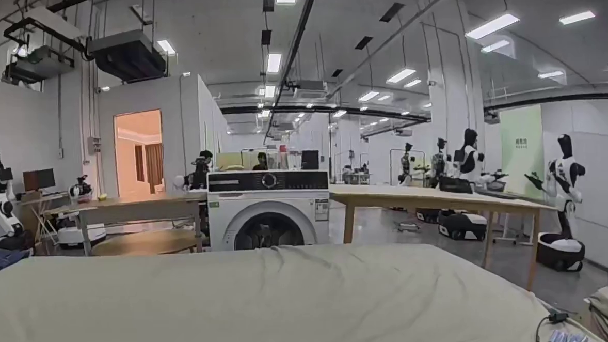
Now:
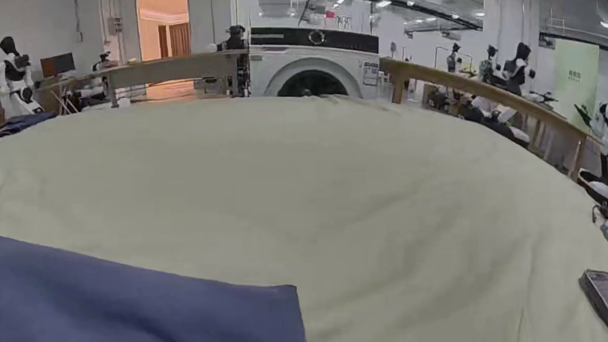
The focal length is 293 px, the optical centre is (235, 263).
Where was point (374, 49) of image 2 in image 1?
[324, 184]
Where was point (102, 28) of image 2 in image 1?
[82, 147]
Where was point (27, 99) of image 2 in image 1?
[7, 213]
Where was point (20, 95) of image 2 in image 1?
[1, 208]
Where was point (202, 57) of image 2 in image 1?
[167, 201]
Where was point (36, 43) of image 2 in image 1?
[21, 152]
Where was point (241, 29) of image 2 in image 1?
[207, 158]
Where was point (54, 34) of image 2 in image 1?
[38, 146]
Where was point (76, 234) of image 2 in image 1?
out of view
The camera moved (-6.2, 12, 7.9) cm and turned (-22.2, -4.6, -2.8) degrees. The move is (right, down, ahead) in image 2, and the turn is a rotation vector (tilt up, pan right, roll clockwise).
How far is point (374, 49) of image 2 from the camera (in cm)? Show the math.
In image 1: (324, 184)
Lens distortion: too large to triangulate
Depth by eye ≈ 98.1 cm
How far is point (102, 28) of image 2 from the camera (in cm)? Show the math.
In image 1: (82, 147)
Lens distortion: too large to triangulate
Depth by eye ≈ 413.4 cm
